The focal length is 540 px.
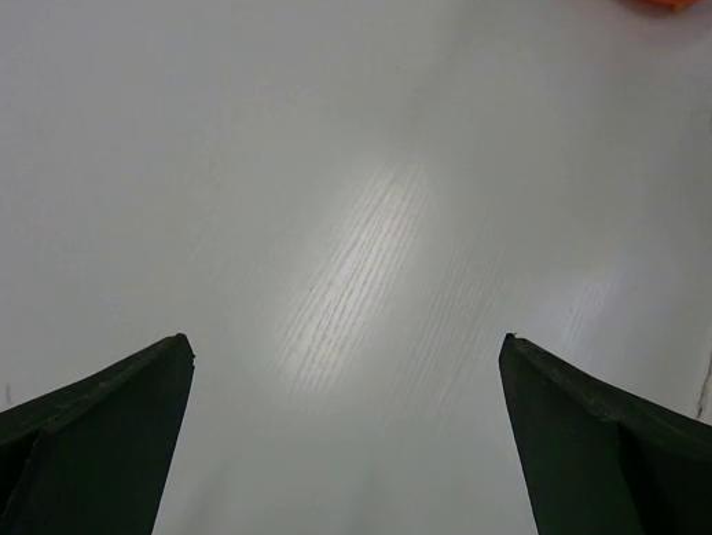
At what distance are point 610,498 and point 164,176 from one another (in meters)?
0.407

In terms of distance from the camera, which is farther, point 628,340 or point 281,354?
point 628,340

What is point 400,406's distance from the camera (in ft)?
1.282

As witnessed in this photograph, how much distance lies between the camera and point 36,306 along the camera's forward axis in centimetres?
38.5

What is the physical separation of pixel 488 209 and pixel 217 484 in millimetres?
295

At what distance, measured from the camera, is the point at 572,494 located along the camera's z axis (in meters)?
0.097

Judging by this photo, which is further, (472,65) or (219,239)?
(472,65)

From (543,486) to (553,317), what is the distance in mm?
332

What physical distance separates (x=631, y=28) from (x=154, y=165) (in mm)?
466

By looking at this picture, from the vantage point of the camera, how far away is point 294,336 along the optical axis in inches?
15.68

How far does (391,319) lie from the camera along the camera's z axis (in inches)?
16.13

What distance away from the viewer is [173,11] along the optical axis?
474 mm

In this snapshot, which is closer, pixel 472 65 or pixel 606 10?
pixel 472 65

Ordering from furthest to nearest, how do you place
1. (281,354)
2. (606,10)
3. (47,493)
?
1. (606,10)
2. (281,354)
3. (47,493)

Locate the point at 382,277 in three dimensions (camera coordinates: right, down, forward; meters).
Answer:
(0.021, 0.008, 0.420)

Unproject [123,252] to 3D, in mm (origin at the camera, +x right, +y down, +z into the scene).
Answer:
(-173, -11, 404)

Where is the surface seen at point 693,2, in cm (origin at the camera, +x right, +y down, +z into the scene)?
(32.9, -25.9, 52.1)

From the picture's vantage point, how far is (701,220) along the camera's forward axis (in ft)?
1.533

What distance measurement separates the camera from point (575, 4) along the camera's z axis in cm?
52.5

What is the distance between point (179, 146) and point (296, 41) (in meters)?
0.141

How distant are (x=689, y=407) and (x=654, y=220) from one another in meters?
0.159

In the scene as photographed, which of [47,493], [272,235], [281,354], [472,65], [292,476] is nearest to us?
[47,493]

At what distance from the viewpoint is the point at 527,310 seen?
424 millimetres
